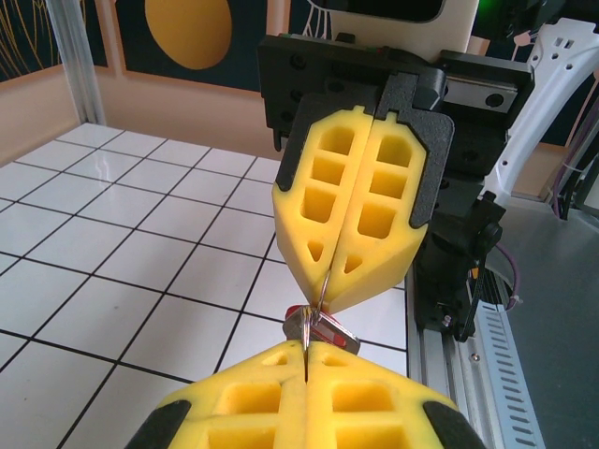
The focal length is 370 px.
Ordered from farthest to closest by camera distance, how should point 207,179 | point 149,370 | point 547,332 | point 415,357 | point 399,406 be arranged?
1. point 207,179
2. point 547,332
3. point 415,357
4. point 149,370
5. point 399,406

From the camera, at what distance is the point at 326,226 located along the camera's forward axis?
0.379 feet

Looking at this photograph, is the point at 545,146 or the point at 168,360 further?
the point at 545,146

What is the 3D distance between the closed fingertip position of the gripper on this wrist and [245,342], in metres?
0.339

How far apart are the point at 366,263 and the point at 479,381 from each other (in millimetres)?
381

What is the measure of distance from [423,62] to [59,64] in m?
0.874

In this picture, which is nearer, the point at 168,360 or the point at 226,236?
the point at 168,360

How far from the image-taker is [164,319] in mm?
427

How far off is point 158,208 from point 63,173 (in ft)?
0.671

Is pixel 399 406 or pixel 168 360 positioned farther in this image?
pixel 168 360

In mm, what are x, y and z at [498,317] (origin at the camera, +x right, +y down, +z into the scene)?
(263, 119, 482)

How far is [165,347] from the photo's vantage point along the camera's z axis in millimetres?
398

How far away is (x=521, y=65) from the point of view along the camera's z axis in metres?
0.132

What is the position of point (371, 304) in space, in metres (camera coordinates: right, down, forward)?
(0.095, 0.101, 0.478)

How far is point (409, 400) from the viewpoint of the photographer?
0.211 feet

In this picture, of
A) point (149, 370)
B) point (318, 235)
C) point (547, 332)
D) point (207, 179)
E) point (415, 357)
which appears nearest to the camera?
point (318, 235)

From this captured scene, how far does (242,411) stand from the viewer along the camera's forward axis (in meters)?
0.074

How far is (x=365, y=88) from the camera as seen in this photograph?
5.14 inches

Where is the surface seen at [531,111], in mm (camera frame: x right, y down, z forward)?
(252, -124, 396)

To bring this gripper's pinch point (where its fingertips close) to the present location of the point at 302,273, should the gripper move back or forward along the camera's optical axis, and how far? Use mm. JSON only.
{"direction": "forward", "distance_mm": 23}

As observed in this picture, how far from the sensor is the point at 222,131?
0.820 meters

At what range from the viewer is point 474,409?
374 millimetres

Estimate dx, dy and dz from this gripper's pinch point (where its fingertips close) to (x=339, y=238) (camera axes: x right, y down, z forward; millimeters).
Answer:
(11, -31, 21)

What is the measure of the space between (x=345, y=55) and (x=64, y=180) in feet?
2.122

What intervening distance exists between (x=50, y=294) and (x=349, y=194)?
456 mm

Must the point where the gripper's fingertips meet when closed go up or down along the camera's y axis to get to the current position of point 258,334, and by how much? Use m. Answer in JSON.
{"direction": "down", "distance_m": 0.089}
